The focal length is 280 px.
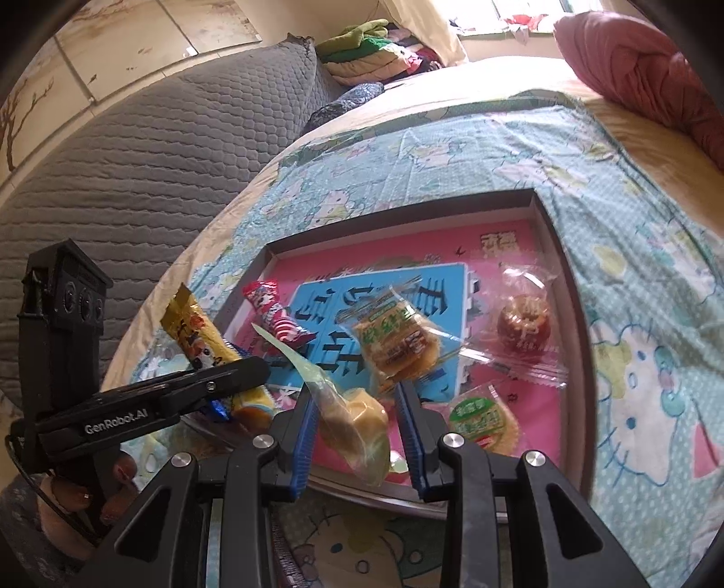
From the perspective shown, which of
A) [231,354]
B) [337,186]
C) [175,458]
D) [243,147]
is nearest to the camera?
[175,458]

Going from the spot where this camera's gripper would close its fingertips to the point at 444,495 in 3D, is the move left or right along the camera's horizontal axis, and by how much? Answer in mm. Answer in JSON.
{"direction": "right", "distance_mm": 23}

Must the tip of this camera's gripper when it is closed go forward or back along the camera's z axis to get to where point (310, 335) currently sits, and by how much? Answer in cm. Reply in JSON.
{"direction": "forward", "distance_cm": 8.0}

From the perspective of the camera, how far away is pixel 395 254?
0.791 feet

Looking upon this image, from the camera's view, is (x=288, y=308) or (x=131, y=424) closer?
(x=131, y=424)

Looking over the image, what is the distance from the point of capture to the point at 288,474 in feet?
0.222

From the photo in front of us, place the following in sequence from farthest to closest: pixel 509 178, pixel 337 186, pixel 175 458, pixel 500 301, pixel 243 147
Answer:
1. pixel 243 147
2. pixel 337 186
3. pixel 509 178
4. pixel 500 301
5. pixel 175 458

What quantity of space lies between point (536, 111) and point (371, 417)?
565 mm

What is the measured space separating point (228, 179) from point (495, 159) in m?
0.764

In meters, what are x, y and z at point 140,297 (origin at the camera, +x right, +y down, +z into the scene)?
(-0.518, -0.047, 0.510)

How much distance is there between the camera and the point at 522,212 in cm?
19.1

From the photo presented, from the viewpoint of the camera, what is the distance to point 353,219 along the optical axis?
0.258 metres

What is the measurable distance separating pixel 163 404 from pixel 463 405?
0.133 metres

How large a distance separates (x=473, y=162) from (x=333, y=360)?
0.291m

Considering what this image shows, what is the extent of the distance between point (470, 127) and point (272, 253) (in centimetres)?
37.9

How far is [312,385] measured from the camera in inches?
4.25

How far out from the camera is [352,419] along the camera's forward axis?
97 millimetres

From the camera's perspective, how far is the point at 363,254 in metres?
0.260

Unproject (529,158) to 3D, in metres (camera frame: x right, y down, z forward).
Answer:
(0.207, -0.192, 0.251)

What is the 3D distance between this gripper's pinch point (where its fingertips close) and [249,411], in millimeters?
71

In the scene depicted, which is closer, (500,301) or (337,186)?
(500,301)

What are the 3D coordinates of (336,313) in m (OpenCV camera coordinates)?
(-0.018, -0.003, 0.224)

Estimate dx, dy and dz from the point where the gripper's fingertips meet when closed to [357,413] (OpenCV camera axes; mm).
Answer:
(-1, -1, -31)

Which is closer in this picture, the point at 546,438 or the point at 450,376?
the point at 546,438

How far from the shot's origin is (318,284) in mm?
263

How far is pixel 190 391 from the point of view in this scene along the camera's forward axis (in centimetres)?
11.7
